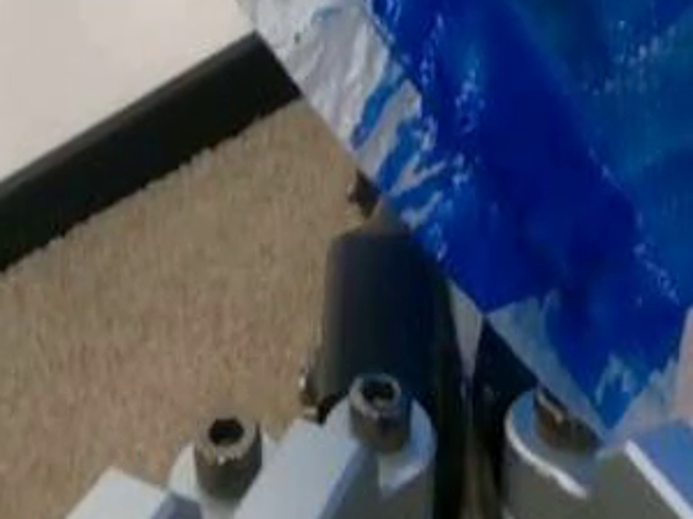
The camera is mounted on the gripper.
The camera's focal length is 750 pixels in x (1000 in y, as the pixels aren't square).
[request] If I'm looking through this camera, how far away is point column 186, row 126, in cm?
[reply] 51 centimeters
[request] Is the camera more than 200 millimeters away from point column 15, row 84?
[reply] Yes
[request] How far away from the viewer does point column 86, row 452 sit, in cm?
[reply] 45 centimeters
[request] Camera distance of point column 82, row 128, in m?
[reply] 0.50 meters
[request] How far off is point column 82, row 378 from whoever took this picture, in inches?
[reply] 19 inches
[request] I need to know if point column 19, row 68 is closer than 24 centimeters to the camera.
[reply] No
